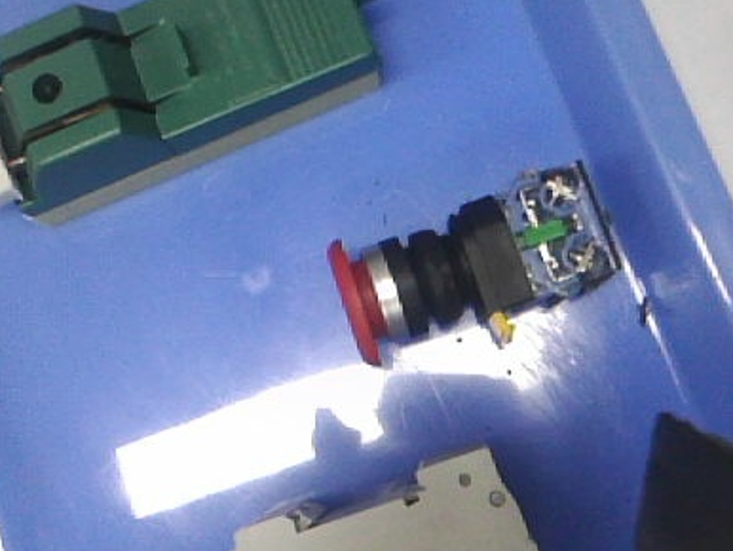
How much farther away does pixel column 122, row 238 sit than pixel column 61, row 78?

41 millimetres

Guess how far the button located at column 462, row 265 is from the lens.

258 millimetres

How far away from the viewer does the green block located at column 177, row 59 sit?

271 millimetres

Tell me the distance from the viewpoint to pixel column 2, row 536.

289 millimetres

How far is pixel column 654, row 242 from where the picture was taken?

272 millimetres

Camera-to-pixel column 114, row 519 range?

288 millimetres

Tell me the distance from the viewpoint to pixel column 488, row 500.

243 millimetres

